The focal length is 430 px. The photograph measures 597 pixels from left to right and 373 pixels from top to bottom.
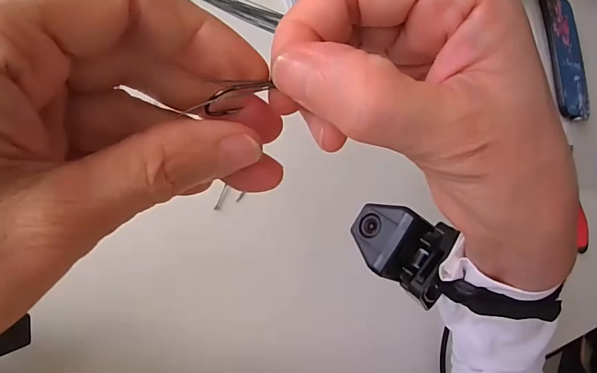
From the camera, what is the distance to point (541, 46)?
0.386 meters

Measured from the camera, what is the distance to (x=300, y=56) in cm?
9.9

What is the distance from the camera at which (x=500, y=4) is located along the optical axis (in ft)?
0.312

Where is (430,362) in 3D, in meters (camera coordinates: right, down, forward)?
(0.128, 0.153, 0.357)

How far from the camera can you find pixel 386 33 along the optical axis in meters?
0.121

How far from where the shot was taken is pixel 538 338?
8.82 inches

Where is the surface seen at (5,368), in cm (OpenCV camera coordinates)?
(-17.0, 11.4, 20.1)

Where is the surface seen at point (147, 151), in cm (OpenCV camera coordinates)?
(-3.3, -0.8, 8.9)

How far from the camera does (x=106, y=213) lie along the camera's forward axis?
8.3 cm

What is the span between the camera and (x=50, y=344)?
211mm

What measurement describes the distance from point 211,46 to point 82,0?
0.104ft

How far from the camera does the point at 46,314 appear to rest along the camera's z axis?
0.688ft

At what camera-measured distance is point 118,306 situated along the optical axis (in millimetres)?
229
